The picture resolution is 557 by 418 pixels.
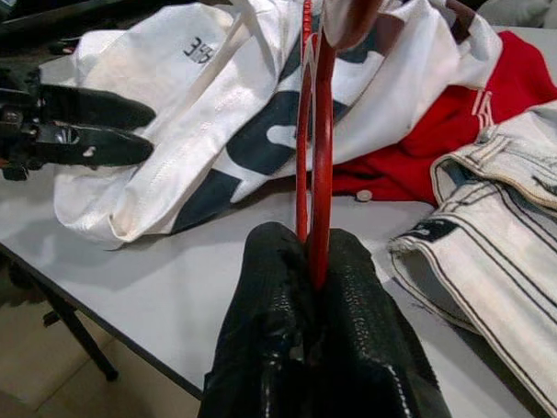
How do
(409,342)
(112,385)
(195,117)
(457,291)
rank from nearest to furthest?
(409,342) < (457,291) < (195,117) < (112,385)

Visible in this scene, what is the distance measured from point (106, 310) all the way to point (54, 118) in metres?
0.138

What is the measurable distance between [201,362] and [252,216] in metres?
0.111

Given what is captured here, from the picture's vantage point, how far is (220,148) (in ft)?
0.819

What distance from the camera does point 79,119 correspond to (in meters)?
0.265

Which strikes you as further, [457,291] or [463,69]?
[463,69]

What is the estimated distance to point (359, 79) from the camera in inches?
8.98

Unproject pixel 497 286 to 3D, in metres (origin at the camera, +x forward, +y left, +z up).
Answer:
(0.176, -0.104, -0.037)

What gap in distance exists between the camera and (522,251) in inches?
7.72

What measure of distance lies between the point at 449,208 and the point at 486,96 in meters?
0.150

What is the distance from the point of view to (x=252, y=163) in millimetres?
249

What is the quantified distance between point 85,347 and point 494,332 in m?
0.845

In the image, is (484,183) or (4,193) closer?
(484,183)

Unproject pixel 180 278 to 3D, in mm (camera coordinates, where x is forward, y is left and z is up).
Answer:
(235, 63, -45)

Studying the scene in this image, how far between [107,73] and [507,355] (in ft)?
1.004

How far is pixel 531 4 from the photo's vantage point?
3.295 feet

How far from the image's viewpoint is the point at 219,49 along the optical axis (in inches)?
11.45

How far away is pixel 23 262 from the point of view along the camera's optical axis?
0.899 feet

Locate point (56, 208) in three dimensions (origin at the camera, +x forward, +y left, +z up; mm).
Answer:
(240, 146, 0)

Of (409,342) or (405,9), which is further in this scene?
(405,9)

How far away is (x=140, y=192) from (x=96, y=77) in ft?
0.364

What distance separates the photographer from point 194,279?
9.20 inches

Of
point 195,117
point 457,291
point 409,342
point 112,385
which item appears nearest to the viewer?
point 409,342
